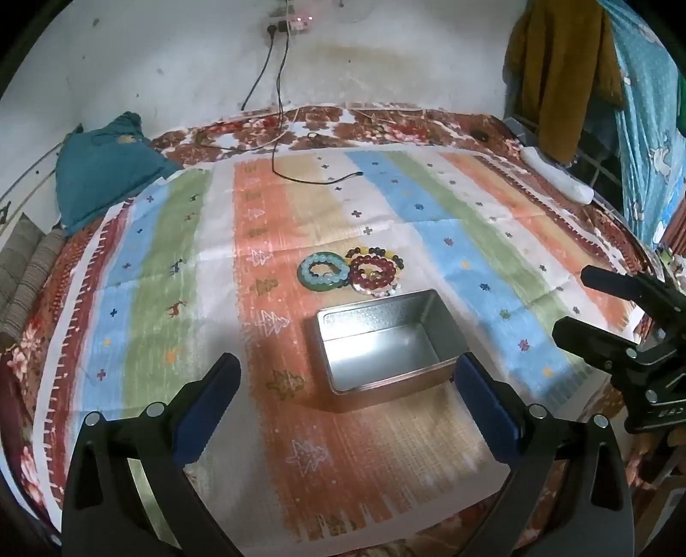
[request] depth of point (x=365, y=142)
I need it in m. Format: JSON
[reply] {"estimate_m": 0.787}
[request] how far away is point (x=480, y=261) from the camera in this shot
I need it in m. Format: JSON
[reply] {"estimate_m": 0.431}
[request] So is point (x=346, y=179) further from the camera than 0.43 metres, would you say? Format: JSON
[reply] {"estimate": true}
[request] Which lies at a shorter distance from the camera: point (x=457, y=140) or point (x=255, y=312)? Format: JSON
[reply] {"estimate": "point (x=255, y=312)"}
[request] Can you tell if point (x=306, y=195) is closer to the camera than point (x=394, y=237)? Format: JSON
[reply] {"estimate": false}
